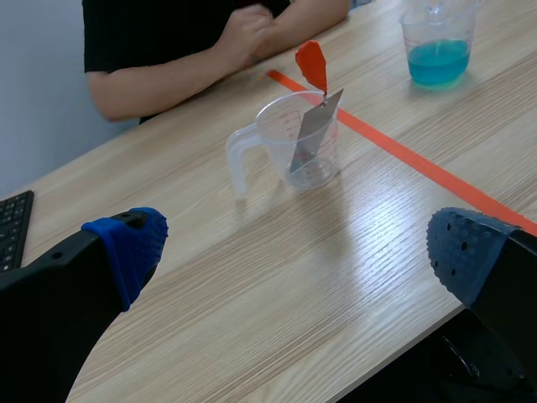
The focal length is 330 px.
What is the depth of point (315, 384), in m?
0.258
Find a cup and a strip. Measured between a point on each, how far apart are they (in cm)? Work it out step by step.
Cup: at (304, 161), depth: about 35.4 cm
Strip: at (476, 197), depth: about 32.5 cm
Offset across the image: about 17.2 cm
Depth offset = 35.4 - 32.5 = 2.9 cm
Distance = sqrt(offset across the image^2 + depth offset^2) = sqrt(17.2^2 + 2.9^2) = 17.4 cm
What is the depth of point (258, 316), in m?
0.311
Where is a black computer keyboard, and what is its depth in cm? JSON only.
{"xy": [15, 209], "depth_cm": 55.0}
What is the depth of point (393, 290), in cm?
28.9
